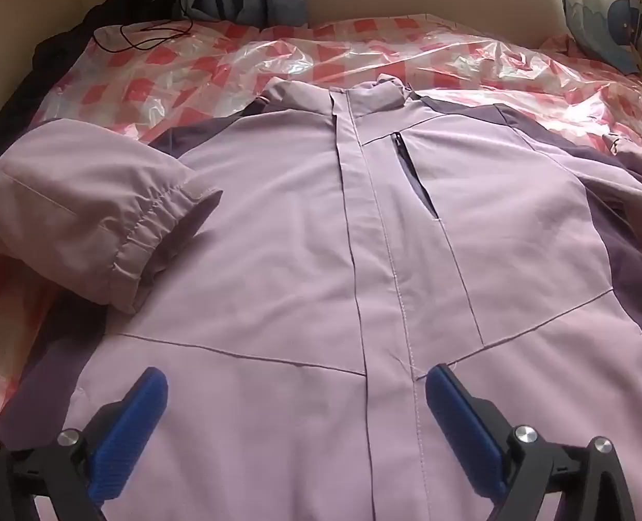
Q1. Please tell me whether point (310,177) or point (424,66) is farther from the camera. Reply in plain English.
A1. Point (424,66) is deeper.

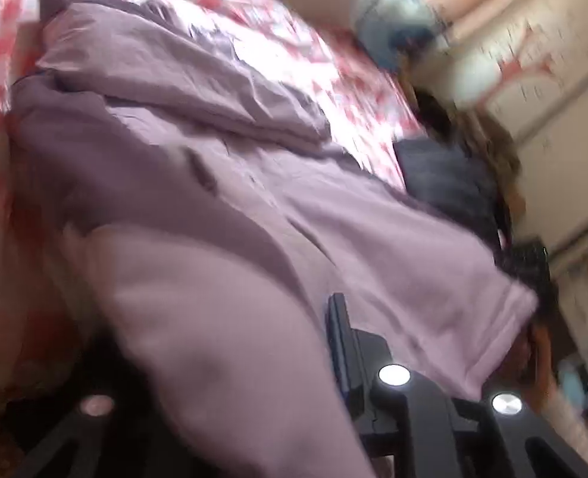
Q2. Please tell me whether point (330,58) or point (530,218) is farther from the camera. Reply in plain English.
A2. Point (530,218) is deeper.

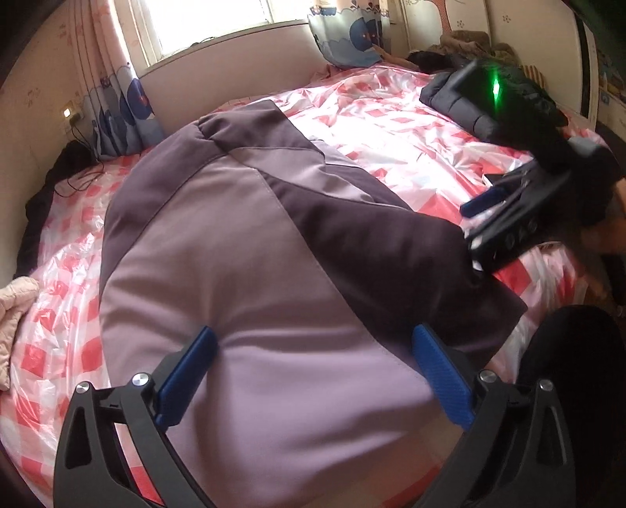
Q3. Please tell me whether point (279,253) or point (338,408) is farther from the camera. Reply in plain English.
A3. Point (279,253) is deeper.

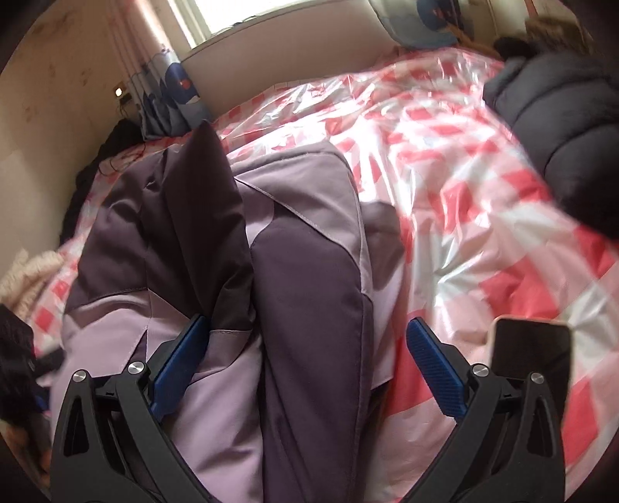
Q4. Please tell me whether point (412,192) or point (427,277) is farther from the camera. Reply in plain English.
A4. Point (412,192) is deeper.

